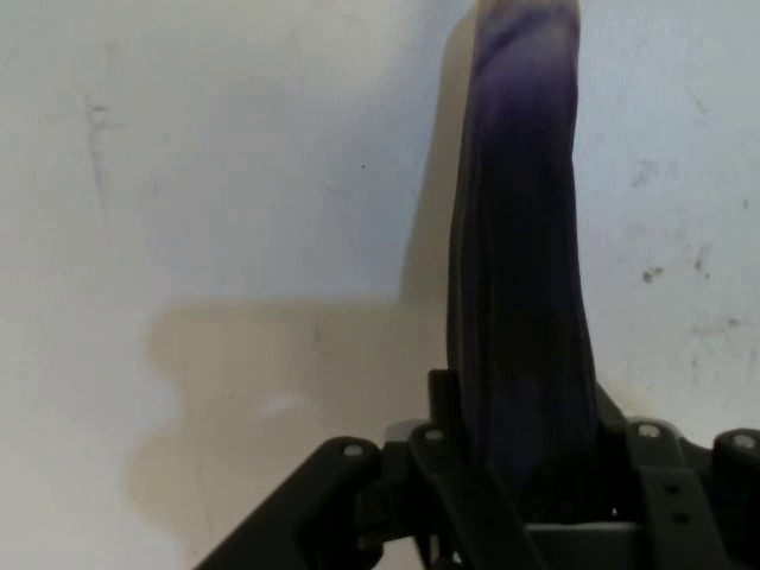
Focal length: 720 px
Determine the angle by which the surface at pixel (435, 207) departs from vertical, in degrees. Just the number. 90
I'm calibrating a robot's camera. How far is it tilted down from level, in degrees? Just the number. 84
